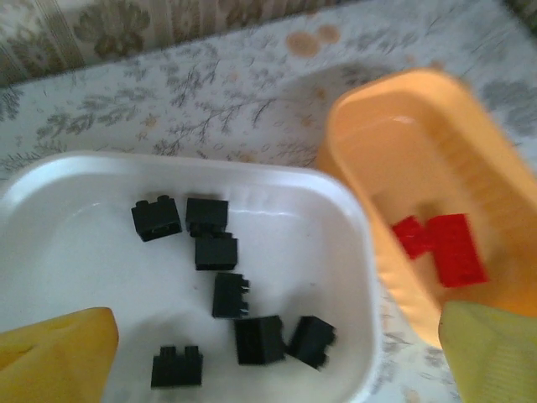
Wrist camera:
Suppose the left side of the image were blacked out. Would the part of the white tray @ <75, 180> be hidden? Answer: Yes
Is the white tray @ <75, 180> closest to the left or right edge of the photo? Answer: Left
